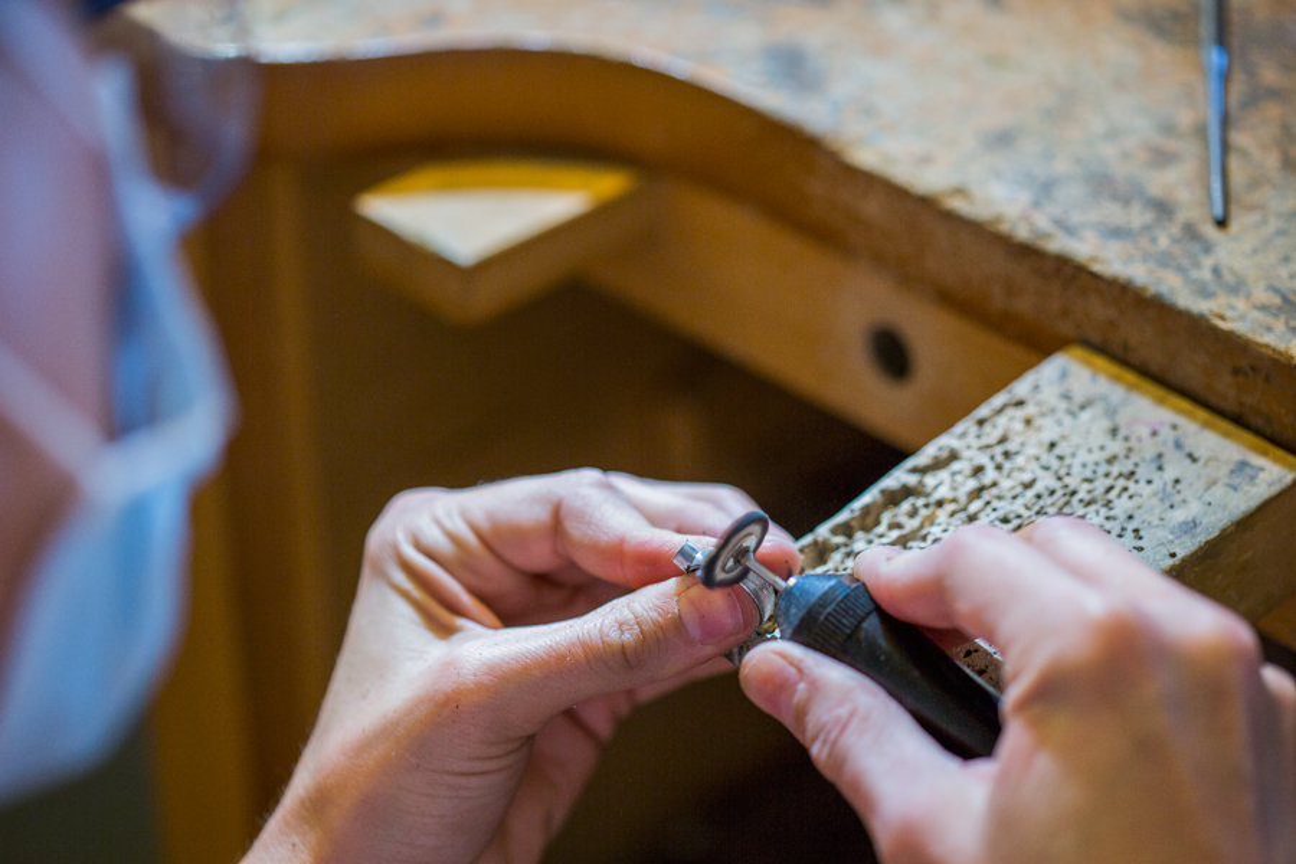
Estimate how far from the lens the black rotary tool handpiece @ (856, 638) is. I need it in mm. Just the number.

413

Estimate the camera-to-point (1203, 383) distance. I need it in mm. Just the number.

523

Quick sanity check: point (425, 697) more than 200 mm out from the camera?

Yes

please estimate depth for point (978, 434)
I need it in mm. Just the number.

509

